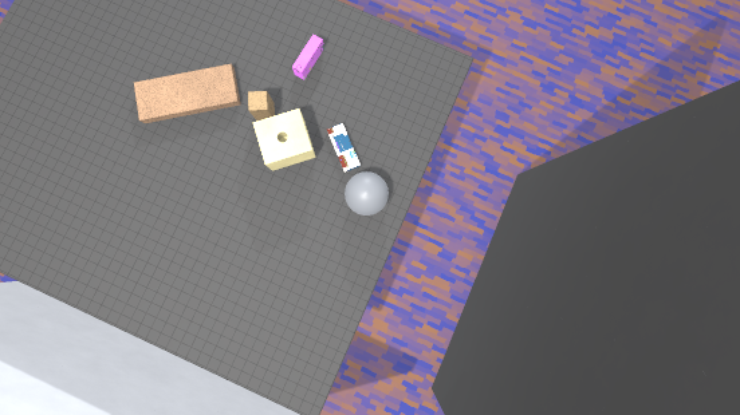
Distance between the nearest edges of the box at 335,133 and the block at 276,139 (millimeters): 30
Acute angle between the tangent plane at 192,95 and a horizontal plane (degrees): 0
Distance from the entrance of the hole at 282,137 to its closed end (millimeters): 29
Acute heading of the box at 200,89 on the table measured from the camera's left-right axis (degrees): 12
